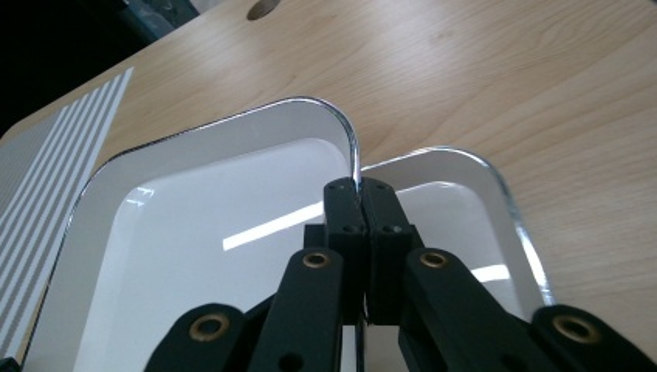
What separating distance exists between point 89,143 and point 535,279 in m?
0.475

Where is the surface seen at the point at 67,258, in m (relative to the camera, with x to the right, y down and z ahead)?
(-0.120, 0.033, 0.154)

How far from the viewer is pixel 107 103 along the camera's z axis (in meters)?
0.454

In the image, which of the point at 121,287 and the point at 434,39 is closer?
the point at 121,287

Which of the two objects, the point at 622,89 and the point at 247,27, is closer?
the point at 622,89

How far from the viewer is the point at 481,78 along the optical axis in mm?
202

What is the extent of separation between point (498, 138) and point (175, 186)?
0.568 ft

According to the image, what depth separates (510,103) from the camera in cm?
18.5

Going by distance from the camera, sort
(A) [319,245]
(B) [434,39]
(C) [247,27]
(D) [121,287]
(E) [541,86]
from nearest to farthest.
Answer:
(A) [319,245], (D) [121,287], (E) [541,86], (B) [434,39], (C) [247,27]

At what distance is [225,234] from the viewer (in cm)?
15.3

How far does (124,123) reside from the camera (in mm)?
395

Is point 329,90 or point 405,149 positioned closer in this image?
point 405,149

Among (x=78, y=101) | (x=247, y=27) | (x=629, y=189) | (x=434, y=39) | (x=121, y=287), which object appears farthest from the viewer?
(x=78, y=101)

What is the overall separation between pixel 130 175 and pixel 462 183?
172mm

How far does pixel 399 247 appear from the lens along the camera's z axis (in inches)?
2.92

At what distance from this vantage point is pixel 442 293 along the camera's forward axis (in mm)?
60

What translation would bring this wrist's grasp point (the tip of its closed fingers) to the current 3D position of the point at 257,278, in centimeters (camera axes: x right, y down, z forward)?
(-3.6, 2.9, 1.8)

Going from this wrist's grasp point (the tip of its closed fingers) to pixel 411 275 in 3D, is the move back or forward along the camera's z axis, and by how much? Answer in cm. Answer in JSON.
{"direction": "back", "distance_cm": 4.5}

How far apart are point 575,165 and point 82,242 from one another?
9.28 inches

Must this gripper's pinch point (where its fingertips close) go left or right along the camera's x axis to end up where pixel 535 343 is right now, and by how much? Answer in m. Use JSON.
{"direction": "right", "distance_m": 0.024}

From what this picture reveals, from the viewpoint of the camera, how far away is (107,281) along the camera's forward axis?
6.41 inches

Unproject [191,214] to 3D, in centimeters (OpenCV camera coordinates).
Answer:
(-6.8, 1.4, 16.8)

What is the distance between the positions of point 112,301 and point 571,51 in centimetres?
27.0

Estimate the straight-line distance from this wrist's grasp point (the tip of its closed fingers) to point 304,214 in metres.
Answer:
0.032

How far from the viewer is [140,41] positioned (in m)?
1.390

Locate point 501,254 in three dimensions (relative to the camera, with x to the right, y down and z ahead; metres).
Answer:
(0.074, 0.030, 0.143)

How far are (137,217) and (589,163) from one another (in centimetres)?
22.2
